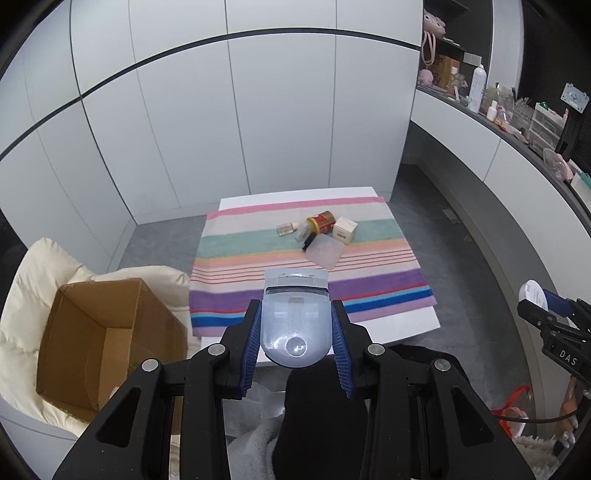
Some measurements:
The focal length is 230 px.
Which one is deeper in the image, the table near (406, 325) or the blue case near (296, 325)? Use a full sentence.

Between the blue case near (296, 325) and the table near (406, 325), the one lying at greater depth is the table.

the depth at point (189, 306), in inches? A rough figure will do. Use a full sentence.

Seen from the camera, point (189, 306) lies at a depth of 19 inches.

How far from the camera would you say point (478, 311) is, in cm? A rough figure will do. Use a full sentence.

In this image, the depth of point (478, 311) is roughly 89 centimeters.

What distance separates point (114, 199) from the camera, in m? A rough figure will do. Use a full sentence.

Looking through the camera, point (114, 199) is about 1.09 meters away.

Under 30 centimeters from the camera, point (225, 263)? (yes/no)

no

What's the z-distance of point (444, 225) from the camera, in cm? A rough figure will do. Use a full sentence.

Point (444, 225) has a depth from the camera of 129 centimeters.

